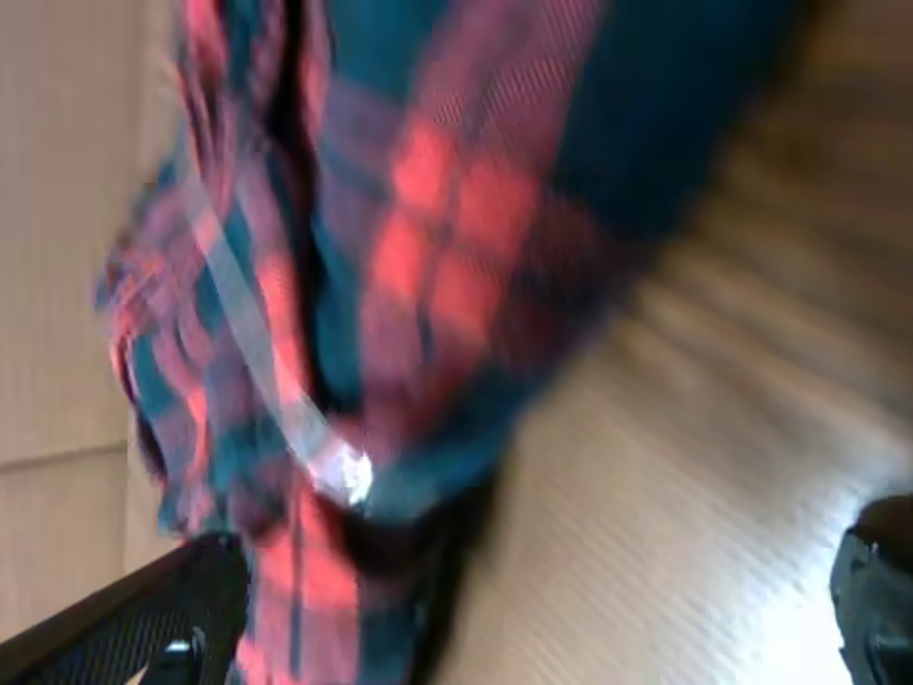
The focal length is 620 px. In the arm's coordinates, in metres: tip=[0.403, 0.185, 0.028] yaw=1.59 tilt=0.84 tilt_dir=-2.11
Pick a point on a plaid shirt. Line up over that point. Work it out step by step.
Plaid shirt: pixel (297, 313)
Where the gripper would land: (649, 509)
Gap right in the picture ≈ -0.056 m
Gap up in the picture ≈ 0.038 m
Picture right, in the arm's axes = (cos(yaw), sin(yaw)) = (cos(1.59), sin(1.59)) = (-0.019, 1.000)
Picture up, in the arm's axes = (-sin(yaw), cos(yaw)) = (-1.000, -0.019)
Move = gap right × picture right + gap up × picture up = -0.056 × (-0.019, 1.000) + 0.038 × (-1.000, -0.019) = (-0.037, -0.057) m
Target = tip + move = (0.403, 0.185) + (-0.037, -0.057) = (0.366, 0.128) m
Distance to move = √((-0.037)² + (-0.057)²) = 0.068 m
Already lined up (within 0.02 m)? 0.068 ≥ 0.02, so no
